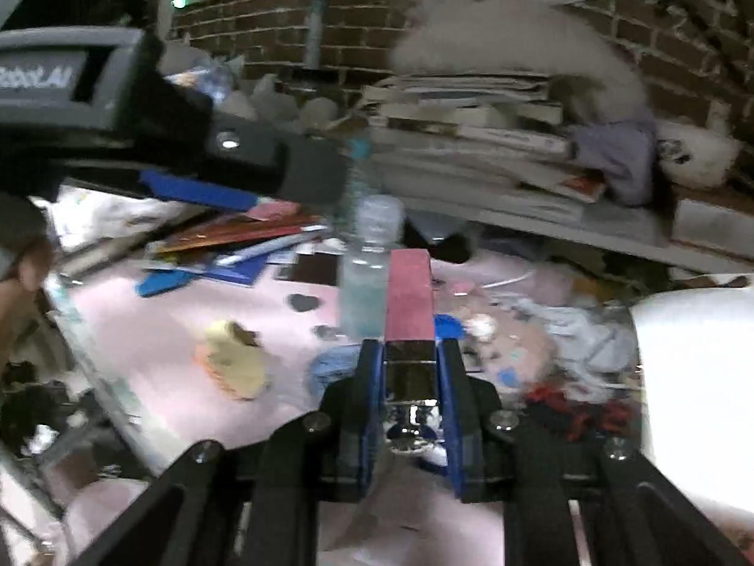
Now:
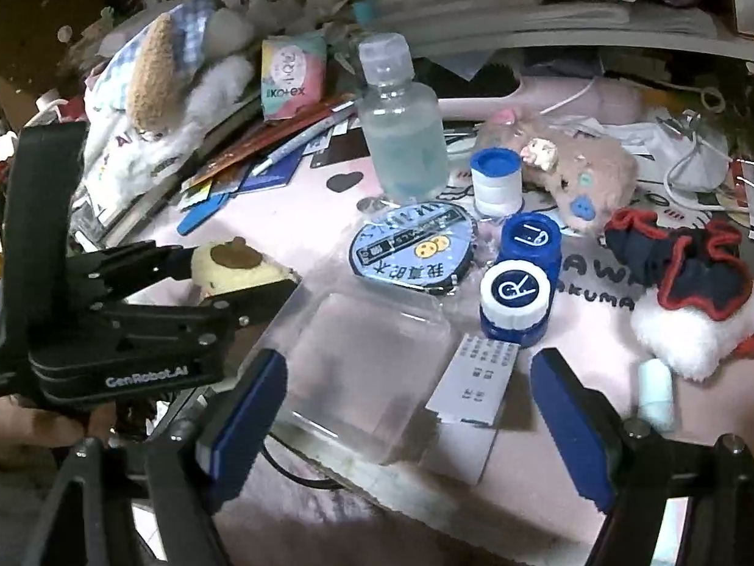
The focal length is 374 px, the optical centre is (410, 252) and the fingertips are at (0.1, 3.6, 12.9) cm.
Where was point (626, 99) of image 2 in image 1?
[561, 285]
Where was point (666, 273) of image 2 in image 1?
[564, 439]
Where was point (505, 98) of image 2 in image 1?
[460, 266]
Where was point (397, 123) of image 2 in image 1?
[371, 275]
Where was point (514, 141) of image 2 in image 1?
[460, 311]
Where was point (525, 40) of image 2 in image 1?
[489, 218]
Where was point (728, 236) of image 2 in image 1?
[620, 413]
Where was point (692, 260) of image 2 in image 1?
[589, 429]
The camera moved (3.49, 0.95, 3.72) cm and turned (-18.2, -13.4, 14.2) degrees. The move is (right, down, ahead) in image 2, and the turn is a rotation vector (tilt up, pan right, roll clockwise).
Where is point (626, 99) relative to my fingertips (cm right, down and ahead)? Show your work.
Match in image 1: (561, 285)
Lens distortion: too large to triangulate
Depth ≈ 24.4 cm
Right of the camera ≈ 17.3 cm
Down from the camera ≈ -12.2 cm
From the fingertips = (right, down, depth) - fingertips = (17.3, -12.2, 24.4) - (0.1, 3.6, 12.9) = (17.2, -15.8, 11.5) cm
Would the fingertips close on that exact spot? no
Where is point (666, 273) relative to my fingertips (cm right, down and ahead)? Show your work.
Match in image 1: (564, 439)
Lens distortion: too large to triangulate
Depth ≈ 11.6 cm
Right of the camera ≈ 9.6 cm
Down from the camera ≈ 0.8 cm
From the fingertips = (right, down, depth) - fingertips = (9.6, 0.8, 11.6) - (0.1, 3.6, 12.9) = (9.5, -2.8, -1.3) cm
Would the fingertips close on that exact spot? no
